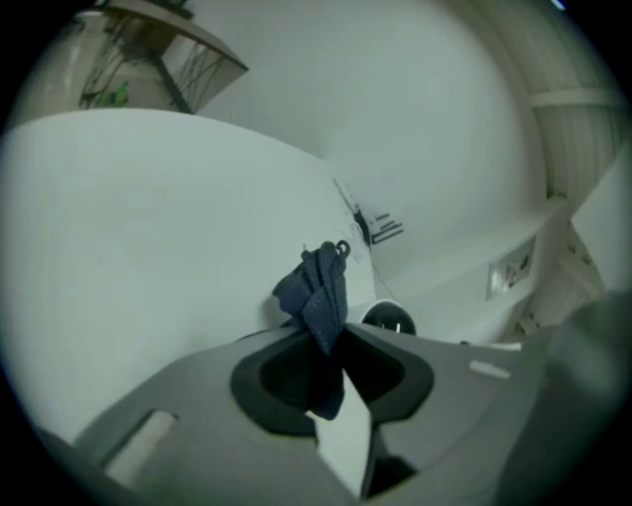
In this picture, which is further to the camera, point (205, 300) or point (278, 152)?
point (278, 152)

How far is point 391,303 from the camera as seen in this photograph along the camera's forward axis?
0.129 m

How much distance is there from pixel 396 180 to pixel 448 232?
0.569m

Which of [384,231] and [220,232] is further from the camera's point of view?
[384,231]

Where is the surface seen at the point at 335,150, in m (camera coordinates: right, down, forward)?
(0.081, -0.618, 0.814)

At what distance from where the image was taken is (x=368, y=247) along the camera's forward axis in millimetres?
830

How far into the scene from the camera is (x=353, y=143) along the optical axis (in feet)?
2.543

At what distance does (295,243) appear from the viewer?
0.219 m

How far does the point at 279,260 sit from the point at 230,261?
64mm

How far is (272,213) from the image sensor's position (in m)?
0.200

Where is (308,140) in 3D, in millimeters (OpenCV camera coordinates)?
(-84, -689, 803)

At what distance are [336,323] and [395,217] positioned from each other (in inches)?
40.36

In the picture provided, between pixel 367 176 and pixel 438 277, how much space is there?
2.870 feet

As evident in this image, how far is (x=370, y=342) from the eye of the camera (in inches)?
2.87

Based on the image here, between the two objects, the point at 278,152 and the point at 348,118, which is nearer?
the point at 278,152

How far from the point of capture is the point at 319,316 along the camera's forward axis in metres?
0.094

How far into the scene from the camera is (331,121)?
723 millimetres

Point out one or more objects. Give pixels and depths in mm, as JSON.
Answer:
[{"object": "dark blue cloth", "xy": [318, 293], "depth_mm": 99}]
